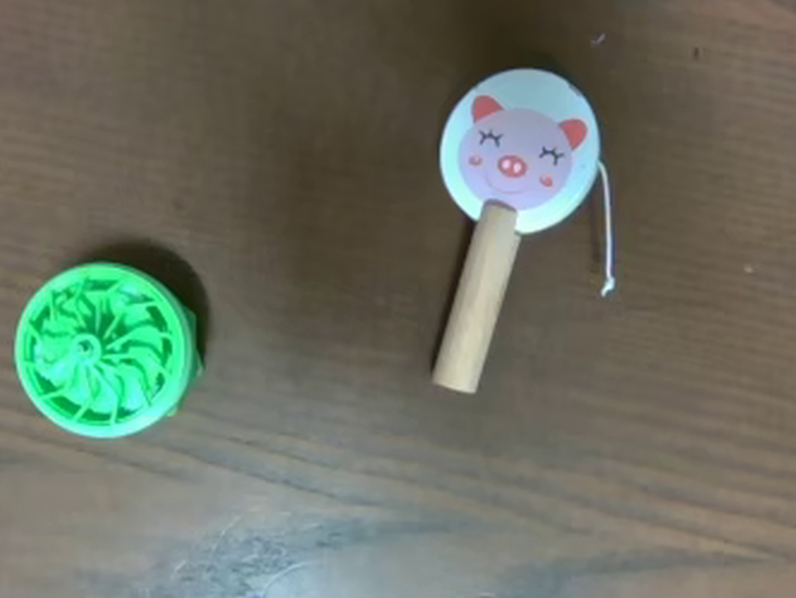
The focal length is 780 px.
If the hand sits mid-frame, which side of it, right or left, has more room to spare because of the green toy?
Right
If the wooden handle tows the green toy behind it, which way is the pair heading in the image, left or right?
Right
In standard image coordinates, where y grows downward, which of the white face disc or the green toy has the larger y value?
The green toy
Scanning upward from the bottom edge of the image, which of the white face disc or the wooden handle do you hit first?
The wooden handle
